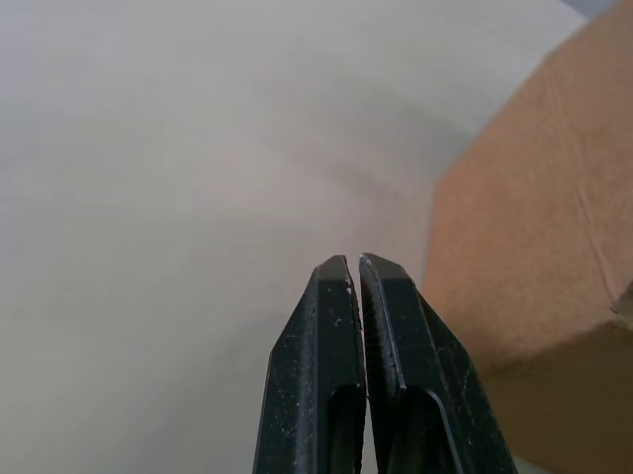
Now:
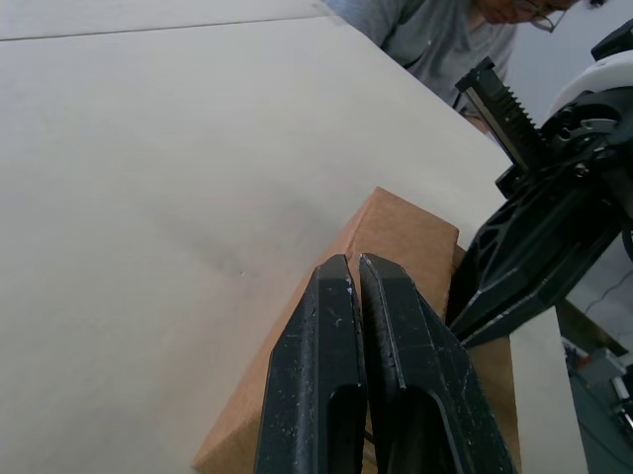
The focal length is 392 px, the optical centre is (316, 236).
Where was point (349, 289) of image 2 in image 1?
on the gripper
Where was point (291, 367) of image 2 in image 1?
on the gripper
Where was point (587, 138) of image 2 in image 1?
out of view
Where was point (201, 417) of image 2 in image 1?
hidden
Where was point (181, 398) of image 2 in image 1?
hidden
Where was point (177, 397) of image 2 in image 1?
hidden
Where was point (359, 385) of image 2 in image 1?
on the gripper
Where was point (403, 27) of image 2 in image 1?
out of view
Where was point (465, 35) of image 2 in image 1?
out of view
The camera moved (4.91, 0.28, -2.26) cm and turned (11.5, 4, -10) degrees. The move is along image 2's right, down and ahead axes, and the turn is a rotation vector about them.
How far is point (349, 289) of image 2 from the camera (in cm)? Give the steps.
In image 1: it moves with the camera, so can't triangulate
Depth ≈ 7.5 cm
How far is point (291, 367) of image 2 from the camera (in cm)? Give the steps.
In image 1: it moves with the camera, so can't triangulate
Depth ≈ 6.2 cm
